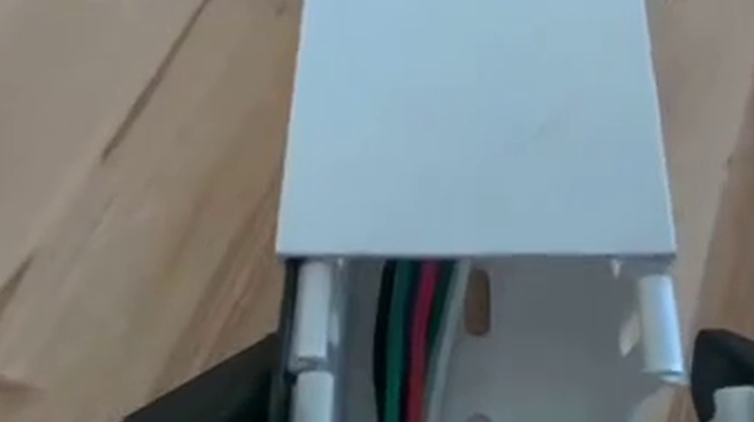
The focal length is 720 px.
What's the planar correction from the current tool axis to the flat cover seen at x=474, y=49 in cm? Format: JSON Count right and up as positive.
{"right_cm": -0.6, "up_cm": 4.7}

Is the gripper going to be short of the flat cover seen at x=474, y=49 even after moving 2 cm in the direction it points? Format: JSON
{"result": false}

